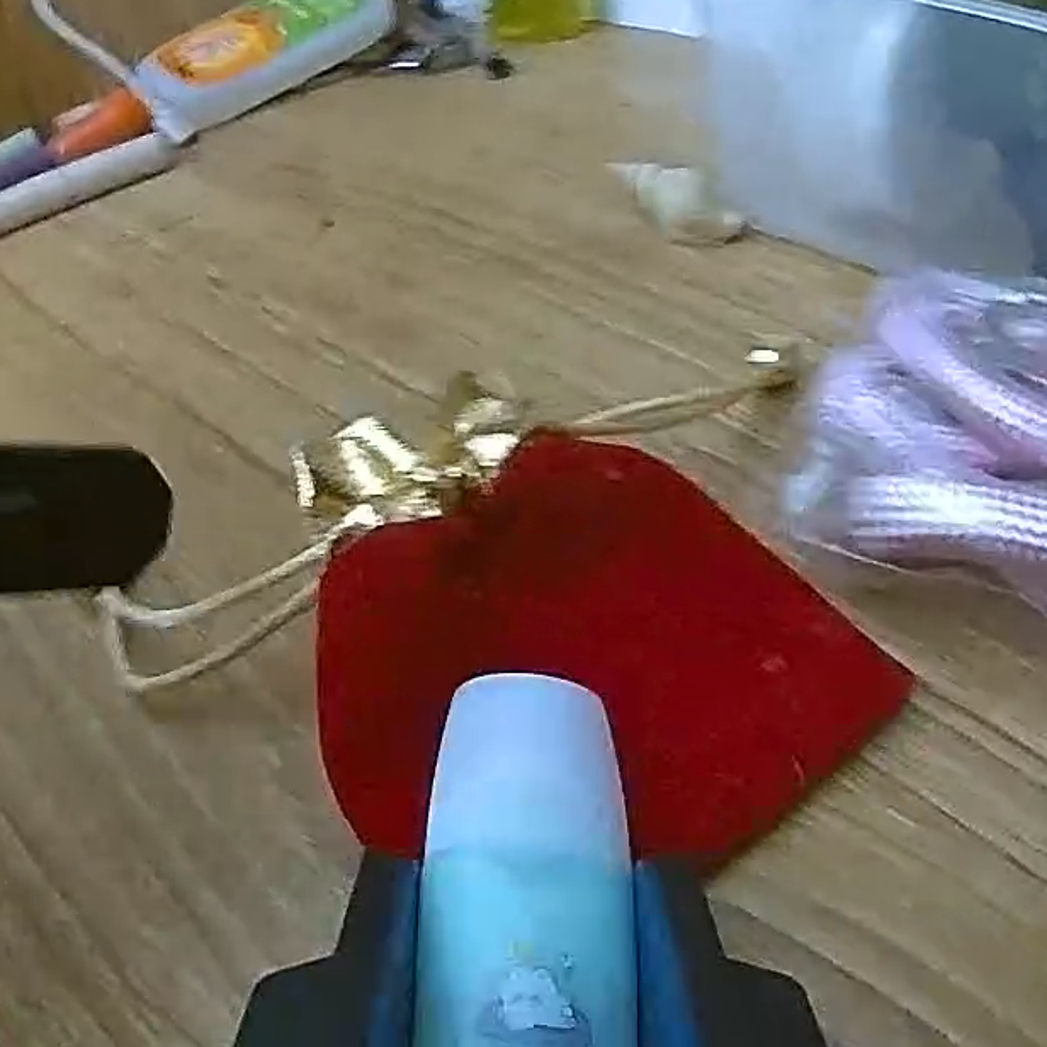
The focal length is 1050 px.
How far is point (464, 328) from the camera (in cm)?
23.2
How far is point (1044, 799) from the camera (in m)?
0.133
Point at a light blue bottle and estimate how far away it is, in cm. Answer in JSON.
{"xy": [529, 915], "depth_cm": 10.8}
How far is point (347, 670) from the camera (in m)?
0.153
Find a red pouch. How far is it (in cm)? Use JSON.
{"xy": [595, 570], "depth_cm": 16.1}
